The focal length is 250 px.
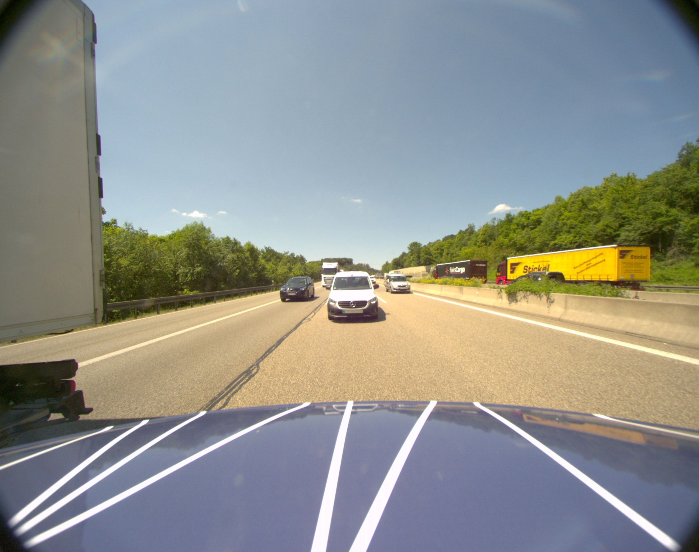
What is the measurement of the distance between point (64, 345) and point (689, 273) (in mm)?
40597

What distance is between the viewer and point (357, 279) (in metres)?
10.5

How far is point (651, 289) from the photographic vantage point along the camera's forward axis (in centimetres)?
1851

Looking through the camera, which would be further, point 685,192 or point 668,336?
point 685,192

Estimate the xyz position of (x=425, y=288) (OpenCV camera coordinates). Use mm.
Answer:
(6687, 860, 22092)

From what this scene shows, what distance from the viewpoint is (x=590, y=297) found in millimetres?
8290

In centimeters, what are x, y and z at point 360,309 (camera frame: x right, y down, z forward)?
(33, 103, 809)

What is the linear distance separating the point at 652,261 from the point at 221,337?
28629mm

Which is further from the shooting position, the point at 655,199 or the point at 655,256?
the point at 655,199

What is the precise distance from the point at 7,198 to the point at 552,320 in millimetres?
10934

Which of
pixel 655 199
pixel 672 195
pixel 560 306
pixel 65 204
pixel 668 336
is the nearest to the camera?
pixel 65 204

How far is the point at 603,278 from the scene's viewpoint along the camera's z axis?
2082 cm

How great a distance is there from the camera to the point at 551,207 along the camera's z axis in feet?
172

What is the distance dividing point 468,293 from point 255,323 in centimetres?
1130

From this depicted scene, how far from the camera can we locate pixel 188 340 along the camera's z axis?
7.05 metres

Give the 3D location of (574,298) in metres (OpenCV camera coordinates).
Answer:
(7.74, 0.69, 8.51)

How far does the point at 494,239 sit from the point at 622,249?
58.9 m

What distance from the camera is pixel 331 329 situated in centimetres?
784

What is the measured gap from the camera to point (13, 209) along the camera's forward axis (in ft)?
5.47

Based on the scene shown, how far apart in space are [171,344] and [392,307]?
918 centimetres

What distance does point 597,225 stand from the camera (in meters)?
33.5

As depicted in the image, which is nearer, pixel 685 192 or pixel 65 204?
pixel 65 204

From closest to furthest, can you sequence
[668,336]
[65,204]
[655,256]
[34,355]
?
1. [34,355]
2. [65,204]
3. [668,336]
4. [655,256]
